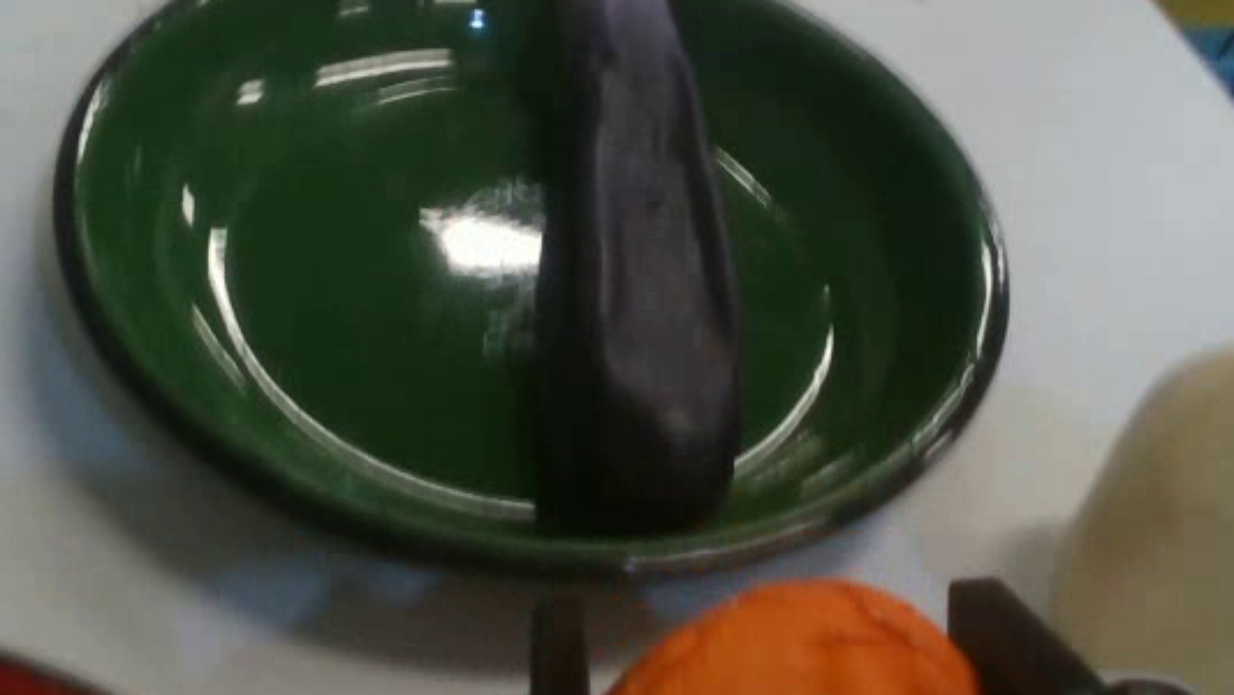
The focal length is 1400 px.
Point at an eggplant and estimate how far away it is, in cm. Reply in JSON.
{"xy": [637, 290], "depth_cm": 30.5}
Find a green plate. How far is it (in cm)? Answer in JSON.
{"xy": [297, 193], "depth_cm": 36.0}
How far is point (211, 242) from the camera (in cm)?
34.3
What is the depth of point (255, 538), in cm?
29.8
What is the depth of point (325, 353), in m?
0.329
